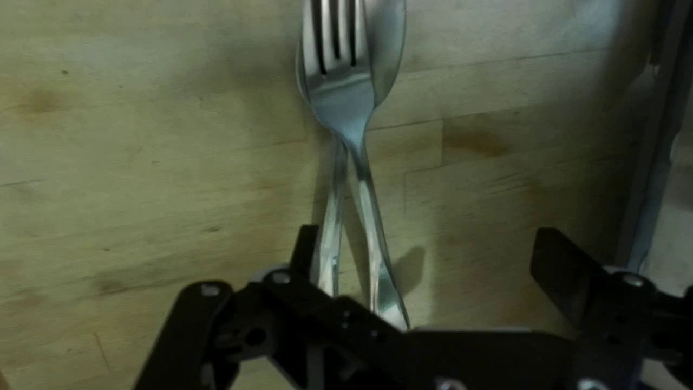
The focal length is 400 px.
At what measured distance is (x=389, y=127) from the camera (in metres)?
0.179

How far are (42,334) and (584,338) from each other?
196 millimetres

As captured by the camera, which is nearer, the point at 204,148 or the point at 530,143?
the point at 204,148

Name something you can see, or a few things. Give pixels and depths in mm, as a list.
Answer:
- silver fork (352, 122): 161 mm
- spoon (387, 49): 157 mm

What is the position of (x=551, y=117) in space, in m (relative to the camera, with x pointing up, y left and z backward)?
(0.041, -0.104, -0.204)

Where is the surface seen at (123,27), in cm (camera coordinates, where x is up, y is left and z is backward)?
(5.7, 7.7, -13.5)

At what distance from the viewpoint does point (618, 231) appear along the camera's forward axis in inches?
9.91

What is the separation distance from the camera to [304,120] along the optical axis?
0.542ft

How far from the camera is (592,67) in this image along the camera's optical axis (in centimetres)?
20.0

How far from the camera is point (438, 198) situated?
201 millimetres

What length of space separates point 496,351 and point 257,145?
117mm

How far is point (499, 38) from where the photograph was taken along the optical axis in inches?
7.04

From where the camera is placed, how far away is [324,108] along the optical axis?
156 millimetres

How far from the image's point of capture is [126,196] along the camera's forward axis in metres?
0.155

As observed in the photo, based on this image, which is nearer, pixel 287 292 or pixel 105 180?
pixel 287 292

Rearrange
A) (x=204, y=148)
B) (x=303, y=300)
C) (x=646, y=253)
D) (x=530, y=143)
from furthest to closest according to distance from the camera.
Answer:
(x=530, y=143) → (x=646, y=253) → (x=204, y=148) → (x=303, y=300)

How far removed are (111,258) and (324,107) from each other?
10.6 centimetres

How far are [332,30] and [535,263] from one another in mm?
119
